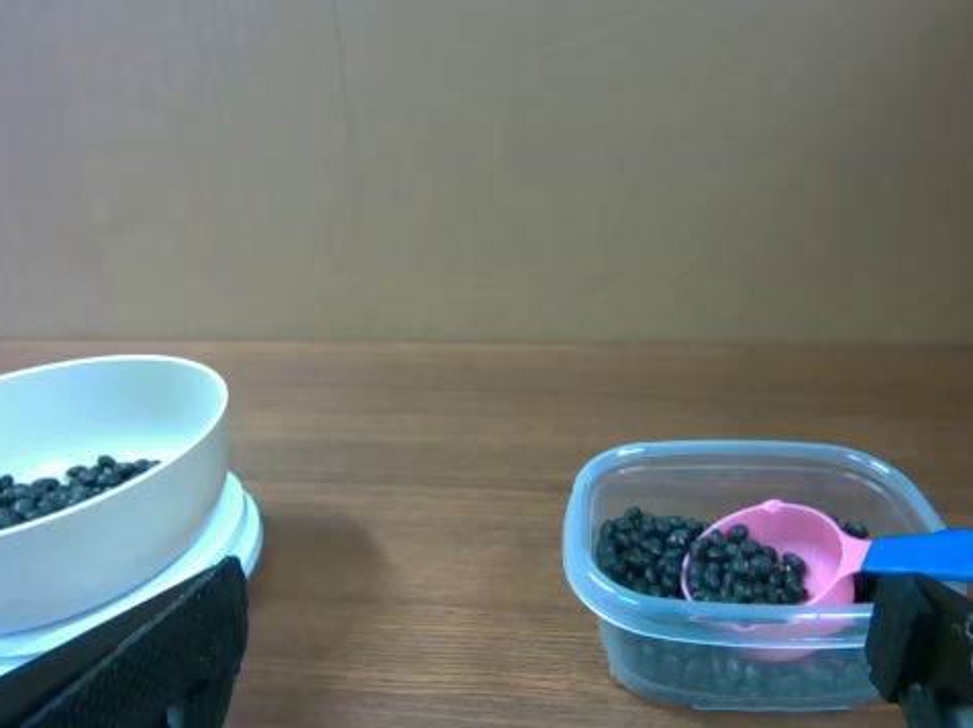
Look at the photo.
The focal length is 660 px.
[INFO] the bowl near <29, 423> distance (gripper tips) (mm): 403
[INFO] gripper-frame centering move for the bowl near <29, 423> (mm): 302 left, 112 down
